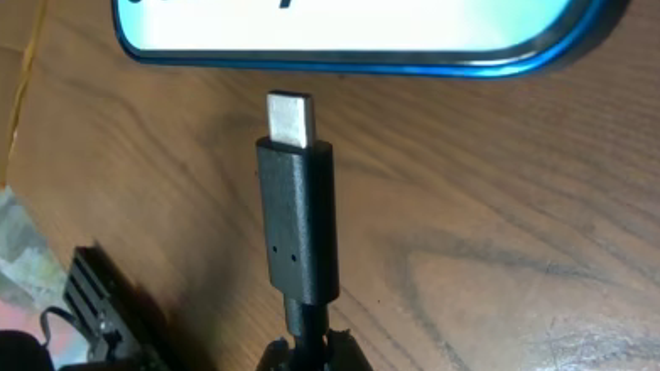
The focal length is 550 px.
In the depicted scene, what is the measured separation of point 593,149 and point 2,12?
82.4cm

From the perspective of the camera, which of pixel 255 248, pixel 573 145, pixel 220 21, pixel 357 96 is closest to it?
pixel 220 21

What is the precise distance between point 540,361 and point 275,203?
0.20m

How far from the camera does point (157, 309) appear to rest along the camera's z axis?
46.2 cm

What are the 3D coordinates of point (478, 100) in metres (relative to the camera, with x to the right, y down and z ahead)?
(0.072, -0.042, 0.271)

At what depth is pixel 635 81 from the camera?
0.22 meters

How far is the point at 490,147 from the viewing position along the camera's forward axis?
26.5 cm

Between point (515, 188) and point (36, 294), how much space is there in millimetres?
910

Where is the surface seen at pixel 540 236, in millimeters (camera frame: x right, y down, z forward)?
(92, 22, 245)

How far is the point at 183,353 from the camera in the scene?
428 millimetres

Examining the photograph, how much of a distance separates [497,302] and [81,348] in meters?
0.39

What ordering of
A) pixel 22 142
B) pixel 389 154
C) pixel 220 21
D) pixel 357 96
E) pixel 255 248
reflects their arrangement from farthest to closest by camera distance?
1. pixel 22 142
2. pixel 255 248
3. pixel 357 96
4. pixel 389 154
5. pixel 220 21

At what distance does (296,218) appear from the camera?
0.281ft

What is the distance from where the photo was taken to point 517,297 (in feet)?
0.82

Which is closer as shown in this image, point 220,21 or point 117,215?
point 220,21

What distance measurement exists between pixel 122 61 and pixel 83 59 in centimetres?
11.1

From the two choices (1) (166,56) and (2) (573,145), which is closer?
(1) (166,56)

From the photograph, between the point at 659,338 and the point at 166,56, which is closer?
the point at 166,56

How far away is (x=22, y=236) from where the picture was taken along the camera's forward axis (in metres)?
0.88

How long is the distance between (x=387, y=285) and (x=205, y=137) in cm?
21.1

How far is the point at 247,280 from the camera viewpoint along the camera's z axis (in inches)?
15.02

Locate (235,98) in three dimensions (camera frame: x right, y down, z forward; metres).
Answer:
(-0.072, -0.066, 0.412)

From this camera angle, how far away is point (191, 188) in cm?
44.2
